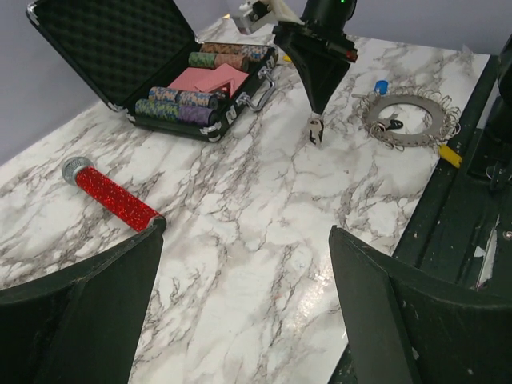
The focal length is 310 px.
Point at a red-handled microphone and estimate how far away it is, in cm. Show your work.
Pixel: (81, 174)
Edges: (106, 208), (121, 187)
Size in the image = √((121 - 106)² + (208 - 187)²) = 26 px
Actual size ≈ 3.8 cm
Depth = focal length × actual size / size in the image = 310 × 3.8 / 26 = 45.3 cm
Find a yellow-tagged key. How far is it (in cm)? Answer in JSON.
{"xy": [446, 154], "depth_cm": 46.5}
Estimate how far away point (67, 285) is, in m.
0.08
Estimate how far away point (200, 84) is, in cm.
64.7
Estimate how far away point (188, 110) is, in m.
0.56
